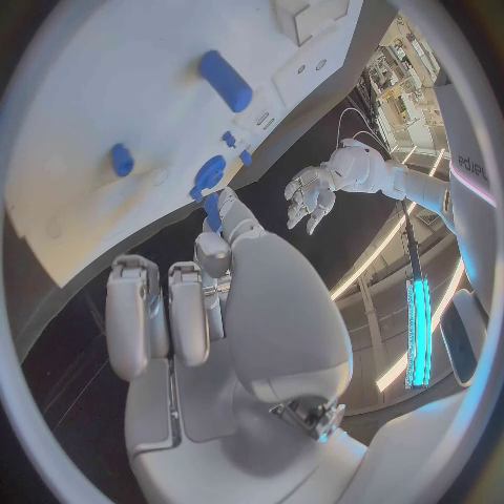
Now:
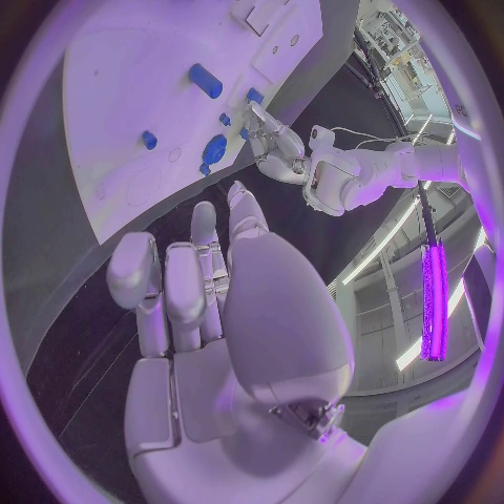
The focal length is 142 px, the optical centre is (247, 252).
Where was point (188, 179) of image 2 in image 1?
[175, 204]
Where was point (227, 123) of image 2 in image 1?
[231, 144]
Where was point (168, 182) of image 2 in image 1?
[150, 209]
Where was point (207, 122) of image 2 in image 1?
[208, 139]
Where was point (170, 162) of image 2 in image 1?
[154, 186]
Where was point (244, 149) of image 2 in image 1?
[238, 175]
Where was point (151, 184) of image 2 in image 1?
[127, 213]
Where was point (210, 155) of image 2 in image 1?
[204, 180]
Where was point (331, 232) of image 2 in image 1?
[314, 258]
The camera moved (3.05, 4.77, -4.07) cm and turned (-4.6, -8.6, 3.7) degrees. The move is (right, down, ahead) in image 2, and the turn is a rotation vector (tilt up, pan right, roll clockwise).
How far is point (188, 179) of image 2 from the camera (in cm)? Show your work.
Same point in image 1: (175, 204)
Lens distortion: too large to triangulate
Depth ≈ 27.5 cm
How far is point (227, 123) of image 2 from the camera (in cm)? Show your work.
Same point in image 1: (231, 144)
Lens distortion: too large to triangulate
Depth ≈ 20.8 cm
